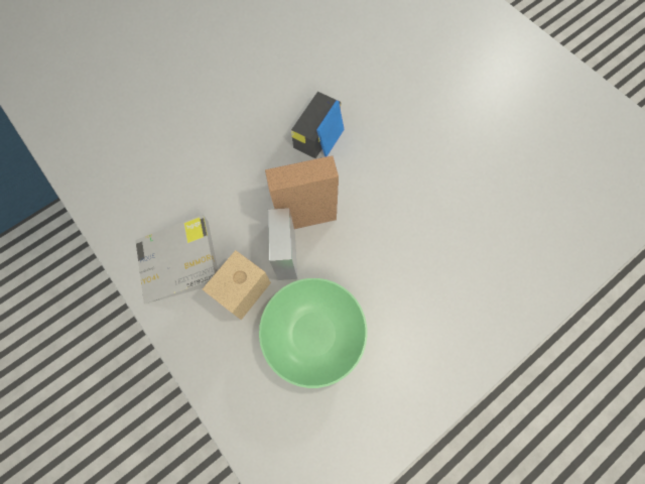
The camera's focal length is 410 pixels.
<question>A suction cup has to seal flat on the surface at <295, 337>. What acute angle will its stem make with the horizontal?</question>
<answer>88 degrees.</answer>
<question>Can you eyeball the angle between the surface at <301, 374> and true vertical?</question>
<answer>38 degrees.</answer>
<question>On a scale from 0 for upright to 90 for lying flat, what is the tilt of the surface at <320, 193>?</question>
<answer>0 degrees.</answer>
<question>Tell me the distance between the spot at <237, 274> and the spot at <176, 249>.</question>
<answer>134 millimetres.</answer>
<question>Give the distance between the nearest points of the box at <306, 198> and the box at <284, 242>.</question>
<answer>6 millimetres.</answer>
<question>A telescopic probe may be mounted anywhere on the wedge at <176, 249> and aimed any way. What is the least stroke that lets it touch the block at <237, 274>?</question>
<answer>9 millimetres.</answer>
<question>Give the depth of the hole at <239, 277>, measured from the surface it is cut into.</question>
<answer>7 millimetres.</answer>
